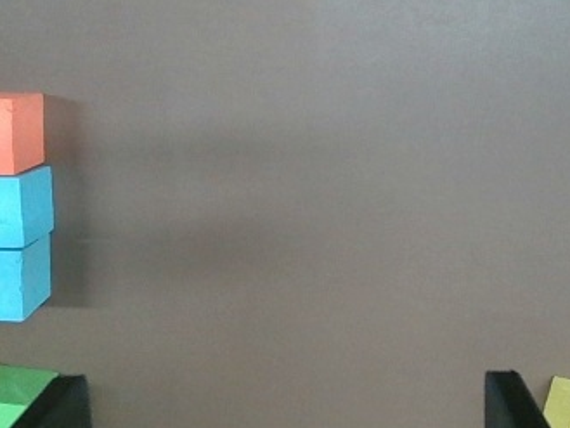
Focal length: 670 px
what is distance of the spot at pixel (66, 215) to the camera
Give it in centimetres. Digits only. 62.6
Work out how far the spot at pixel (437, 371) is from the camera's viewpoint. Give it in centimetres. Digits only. 63.3
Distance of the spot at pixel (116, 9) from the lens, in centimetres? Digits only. 57.6
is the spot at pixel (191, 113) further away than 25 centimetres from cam yep
